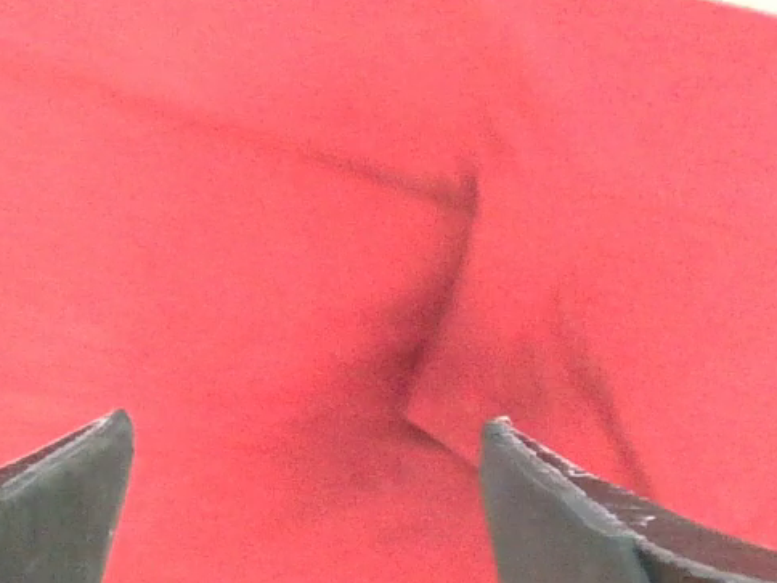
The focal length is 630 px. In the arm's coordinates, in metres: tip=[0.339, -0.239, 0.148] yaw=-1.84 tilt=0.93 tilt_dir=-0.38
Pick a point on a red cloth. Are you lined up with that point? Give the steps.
Red cloth: at (321, 219)
Where the gripper would land, going straight down: (277, 411)
Offset right in the image ≈ 0.018 m
Offset up in the image ≈ 0.083 m
Image right, in the arm's axes = (cos(yaw), sin(yaw)) = (cos(-1.84), sin(-1.84)) = (-0.266, -0.964)
Image up, in the arm's axes = (-sin(yaw), cos(yaw)) = (0.964, -0.266)
Move = offset right · image right + offset up · image up = 0.018 · (-0.266, -0.964) + 0.083 · (0.964, -0.266) = (0.075, -0.039) m
New position = tip + move = (0.339, -0.239) + (0.075, -0.039) = (0.414, -0.278) m
Distance to move = √(0.075² + (-0.039)²) = 0.085 m
Lined up (within 0.02 m)? 0.085 ≥ 0.02, so no
